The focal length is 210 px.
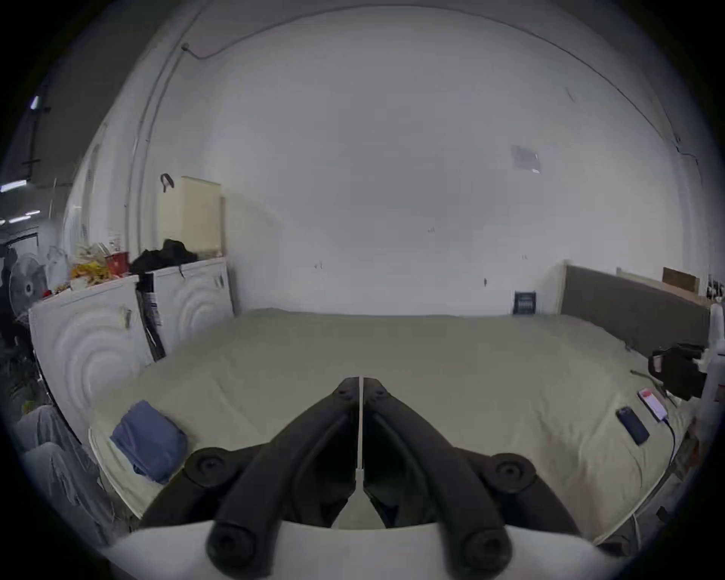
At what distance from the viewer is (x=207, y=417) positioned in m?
0.370

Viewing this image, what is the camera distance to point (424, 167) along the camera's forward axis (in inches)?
40.62

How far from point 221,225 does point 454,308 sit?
1.568 meters

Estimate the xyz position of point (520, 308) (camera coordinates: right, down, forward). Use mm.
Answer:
(996, 108, 1112)

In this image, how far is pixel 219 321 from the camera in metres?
1.094

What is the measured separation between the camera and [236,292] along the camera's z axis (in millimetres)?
1355

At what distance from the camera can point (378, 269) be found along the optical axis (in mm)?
1190

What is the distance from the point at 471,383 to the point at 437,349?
222mm

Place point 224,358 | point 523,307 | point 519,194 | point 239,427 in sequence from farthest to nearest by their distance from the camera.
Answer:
point 523,307 > point 519,194 > point 224,358 > point 239,427

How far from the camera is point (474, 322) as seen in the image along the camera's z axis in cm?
98.3

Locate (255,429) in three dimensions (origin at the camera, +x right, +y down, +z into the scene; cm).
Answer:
(-23.7, 30.6, 37.1)

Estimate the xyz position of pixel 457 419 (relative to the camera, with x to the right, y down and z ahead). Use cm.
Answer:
(21.7, 29.5, 40.5)

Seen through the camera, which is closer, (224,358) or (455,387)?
(455,387)

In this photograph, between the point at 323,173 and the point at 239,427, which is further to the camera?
the point at 323,173

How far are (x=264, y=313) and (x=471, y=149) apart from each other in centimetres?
154.9

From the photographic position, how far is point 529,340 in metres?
0.723

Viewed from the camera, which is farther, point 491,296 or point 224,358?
point 491,296

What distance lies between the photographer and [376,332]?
92.5 centimetres

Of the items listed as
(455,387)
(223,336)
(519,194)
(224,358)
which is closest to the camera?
(455,387)

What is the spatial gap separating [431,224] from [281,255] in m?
0.902

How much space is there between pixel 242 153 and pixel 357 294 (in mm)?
1266

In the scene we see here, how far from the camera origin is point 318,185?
112.9 cm

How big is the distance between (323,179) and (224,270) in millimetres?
819
